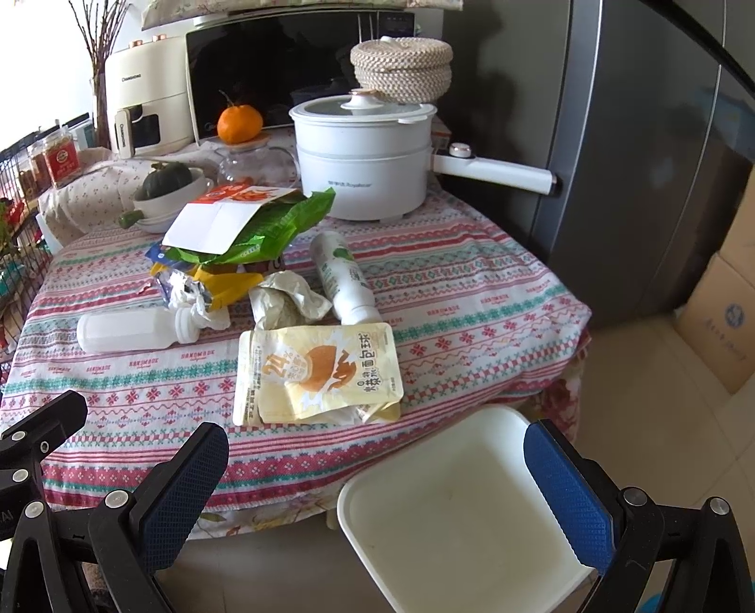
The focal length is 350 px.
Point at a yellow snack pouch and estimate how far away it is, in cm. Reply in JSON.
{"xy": [307, 371], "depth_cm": 31.4}
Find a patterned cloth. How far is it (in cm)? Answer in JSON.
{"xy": [483, 322], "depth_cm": 39.7}
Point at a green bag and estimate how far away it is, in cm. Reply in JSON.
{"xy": [289, 216], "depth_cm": 35.9}
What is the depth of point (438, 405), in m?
0.314
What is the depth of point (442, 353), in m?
0.364
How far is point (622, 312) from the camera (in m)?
0.793
